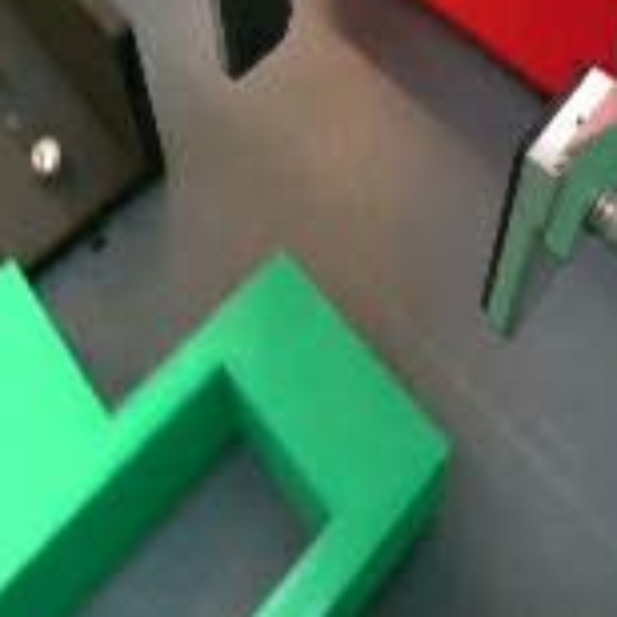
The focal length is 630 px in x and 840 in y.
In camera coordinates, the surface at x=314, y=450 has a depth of 14.7 centimeters.
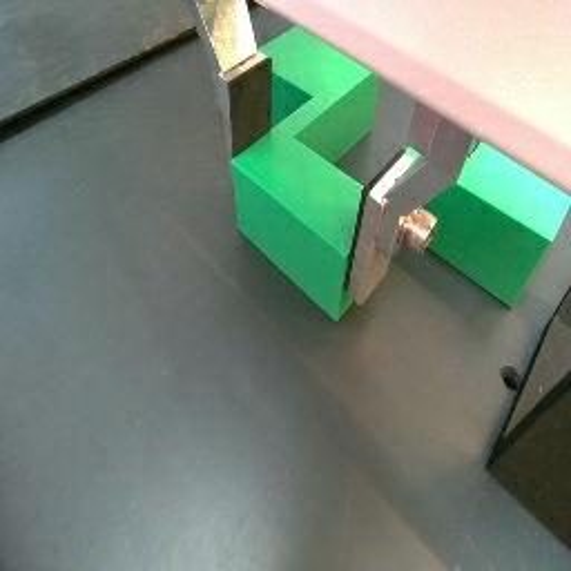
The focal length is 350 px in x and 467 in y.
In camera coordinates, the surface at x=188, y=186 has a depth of 18.6 centimeters.
